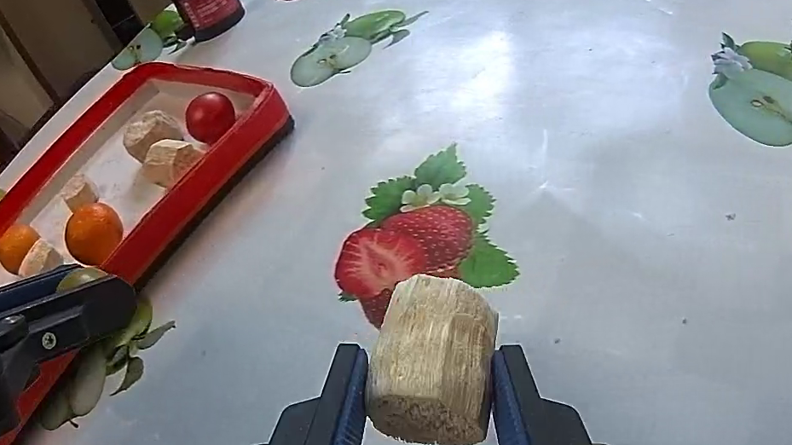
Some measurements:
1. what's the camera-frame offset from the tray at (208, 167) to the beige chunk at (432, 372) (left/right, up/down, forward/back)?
112 mm right, then 61 mm down, then 140 mm back
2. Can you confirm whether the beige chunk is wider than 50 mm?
no
